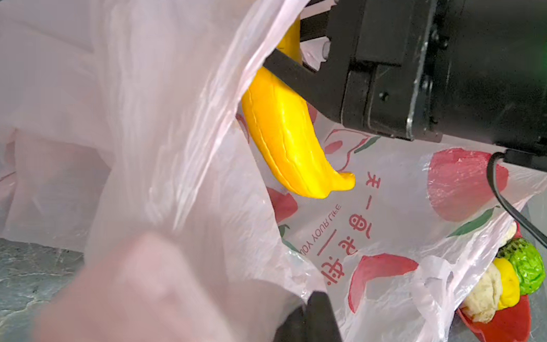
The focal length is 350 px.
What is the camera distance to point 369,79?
11.8cm

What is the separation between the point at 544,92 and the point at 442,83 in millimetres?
31

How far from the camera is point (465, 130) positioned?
0.124 meters

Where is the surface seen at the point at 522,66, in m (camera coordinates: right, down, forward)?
(0.080, -0.031, 0.103)

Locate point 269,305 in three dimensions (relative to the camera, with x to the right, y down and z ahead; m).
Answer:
(-0.001, 0.030, 0.093)

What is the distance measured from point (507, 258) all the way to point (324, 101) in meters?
0.492

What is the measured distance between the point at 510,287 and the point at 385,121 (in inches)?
18.17

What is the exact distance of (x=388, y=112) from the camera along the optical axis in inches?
4.38

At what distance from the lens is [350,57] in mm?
119

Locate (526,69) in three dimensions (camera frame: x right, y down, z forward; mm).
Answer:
(81, -30, 102)

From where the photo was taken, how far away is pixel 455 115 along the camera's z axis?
0.397 ft

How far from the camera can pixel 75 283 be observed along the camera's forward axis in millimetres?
85

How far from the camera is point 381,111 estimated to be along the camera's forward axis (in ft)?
0.369

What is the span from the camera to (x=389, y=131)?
0.114m

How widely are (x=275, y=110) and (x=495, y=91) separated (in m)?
0.087

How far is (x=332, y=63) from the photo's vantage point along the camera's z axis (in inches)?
4.85
